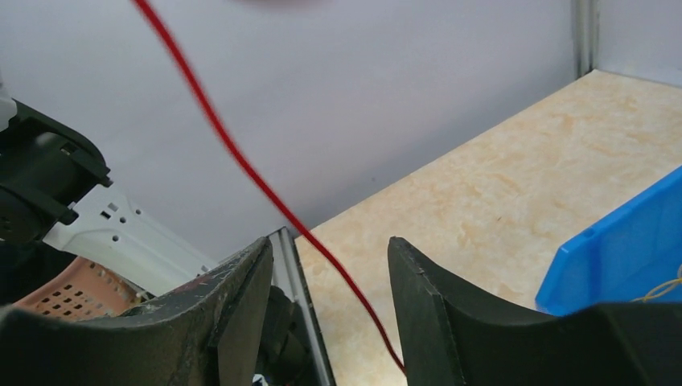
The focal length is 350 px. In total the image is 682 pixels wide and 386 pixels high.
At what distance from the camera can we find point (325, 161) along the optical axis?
691 millimetres

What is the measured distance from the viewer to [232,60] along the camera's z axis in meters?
0.559

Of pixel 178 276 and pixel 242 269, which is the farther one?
pixel 178 276

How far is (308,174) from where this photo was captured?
0.694 metres

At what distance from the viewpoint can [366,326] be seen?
0.486 m

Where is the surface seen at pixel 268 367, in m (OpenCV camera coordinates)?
(-0.087, 0.205, 0.411)

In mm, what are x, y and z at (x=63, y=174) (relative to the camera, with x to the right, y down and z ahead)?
(-243, -18, 301)

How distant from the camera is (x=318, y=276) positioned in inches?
23.51

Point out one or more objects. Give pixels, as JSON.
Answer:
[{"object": "red strand", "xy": [265, 189]}]

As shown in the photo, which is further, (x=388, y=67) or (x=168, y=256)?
(x=388, y=67)

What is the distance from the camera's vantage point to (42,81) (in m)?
0.502

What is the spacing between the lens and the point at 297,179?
2.277 feet

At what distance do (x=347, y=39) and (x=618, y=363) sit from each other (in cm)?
62.6

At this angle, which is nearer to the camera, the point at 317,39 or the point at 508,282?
the point at 508,282

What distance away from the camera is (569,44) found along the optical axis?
28.19 inches

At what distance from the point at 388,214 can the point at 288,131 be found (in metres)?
0.239

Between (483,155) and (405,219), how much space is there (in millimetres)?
197

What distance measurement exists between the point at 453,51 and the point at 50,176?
2.096ft
